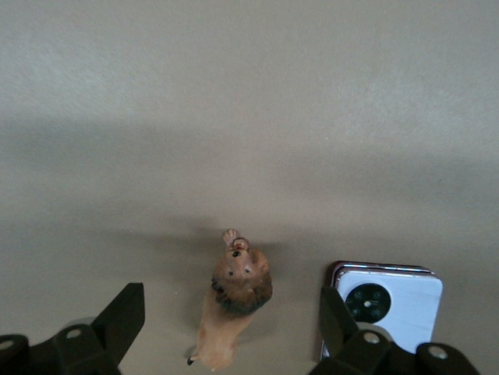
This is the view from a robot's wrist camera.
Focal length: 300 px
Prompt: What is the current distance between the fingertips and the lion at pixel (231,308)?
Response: 0.2 cm.

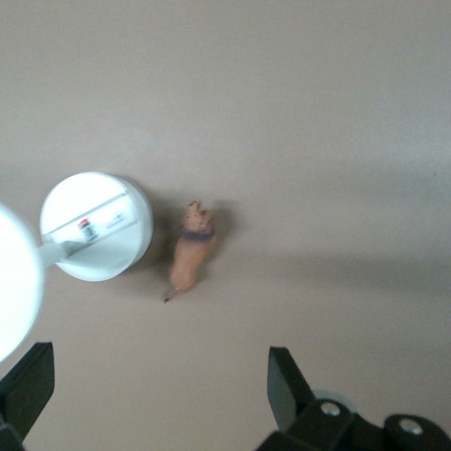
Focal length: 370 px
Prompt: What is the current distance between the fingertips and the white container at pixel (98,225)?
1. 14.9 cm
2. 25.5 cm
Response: 2

